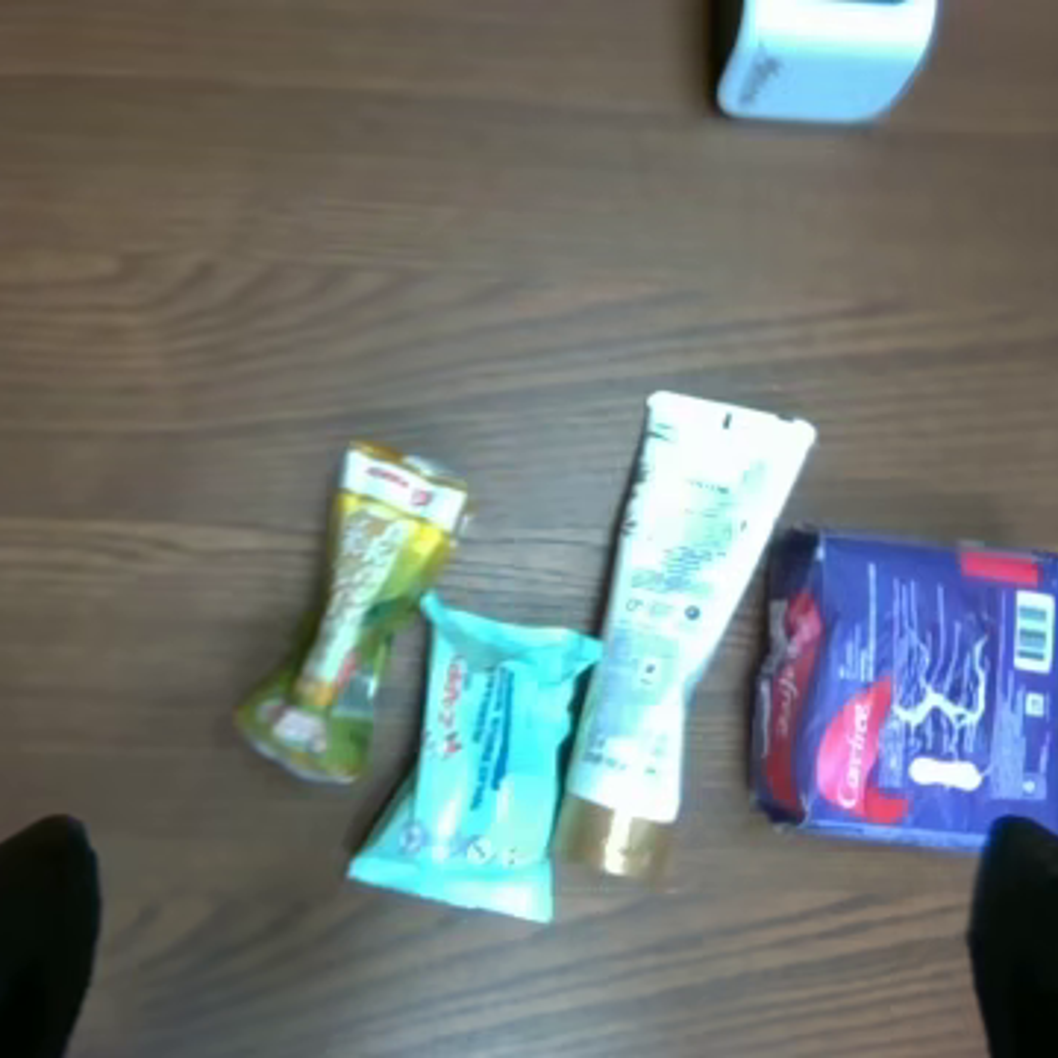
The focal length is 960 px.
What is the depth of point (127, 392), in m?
0.42
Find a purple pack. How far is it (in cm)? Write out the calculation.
Position in the image: (915, 671)
Edges: (902, 841), (929, 545)
Span in the image = √((929 − 902)² + (841 − 545)²) = 297 px
Physical span ≈ 12.2 cm
Depth = focal length × physical span / span in the image = 960 × 12.2 / 297 = 39.4 cm
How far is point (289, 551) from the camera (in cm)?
42.2
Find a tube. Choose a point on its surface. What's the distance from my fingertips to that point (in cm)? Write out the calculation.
Where the fingertips would meet: pixel (508, 871), depth ≈ 9.5 cm
Tube: pixel (721, 454), depth ≈ 43.2 cm
Forward = object depth − fingertip depth = 43.2 − 9.5 = 33.7 cm
Right of the fingertips ≈ 9.3 cm
Down from the fingertips ≈ -7.0 cm
Straight-line distance = √(forward² + right² + down²) = √(33.7² + 9.3² + (-7.0)²) = 35.7 cm
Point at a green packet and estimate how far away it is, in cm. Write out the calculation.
Position in the image: (459, 839)
Edges: (447, 901), (519, 628)
Span in the image = √((519 − 447)² + (901 − 628)²) = 282 px
Physical span ≈ 11.8 cm
Depth = focal length × physical span / span in the image = 960 × 11.8 / 282 = 40.2 cm
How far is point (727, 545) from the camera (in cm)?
41.2
